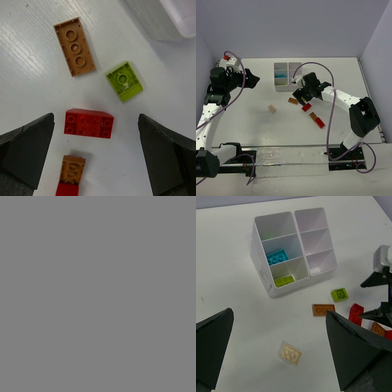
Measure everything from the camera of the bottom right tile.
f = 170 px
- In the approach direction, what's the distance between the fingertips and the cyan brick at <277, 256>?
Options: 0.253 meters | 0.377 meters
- 0.253 meters
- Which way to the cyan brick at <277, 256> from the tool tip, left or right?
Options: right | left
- left
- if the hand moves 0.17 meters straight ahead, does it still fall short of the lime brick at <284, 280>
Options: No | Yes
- Yes
